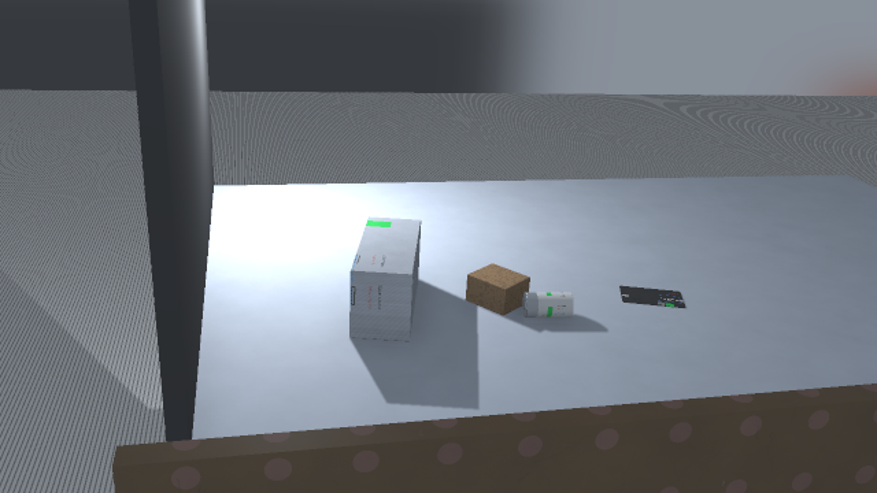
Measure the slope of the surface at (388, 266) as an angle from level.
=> ~1 deg
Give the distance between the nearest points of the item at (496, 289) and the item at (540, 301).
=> ~0.7 cm
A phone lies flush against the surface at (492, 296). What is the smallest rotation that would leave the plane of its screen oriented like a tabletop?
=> ~90 deg
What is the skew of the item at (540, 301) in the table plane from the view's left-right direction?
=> ~5 deg
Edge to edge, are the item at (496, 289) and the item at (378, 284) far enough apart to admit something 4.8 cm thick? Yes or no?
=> yes
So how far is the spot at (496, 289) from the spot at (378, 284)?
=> ~17.8 cm
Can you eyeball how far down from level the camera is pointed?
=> ~22 deg
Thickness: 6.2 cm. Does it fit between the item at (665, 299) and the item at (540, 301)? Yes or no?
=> yes
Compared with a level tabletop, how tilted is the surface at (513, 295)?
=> ~89 deg
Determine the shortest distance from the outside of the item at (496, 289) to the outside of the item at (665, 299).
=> ~13.5 cm
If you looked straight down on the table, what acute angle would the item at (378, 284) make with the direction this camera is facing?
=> ~1 deg
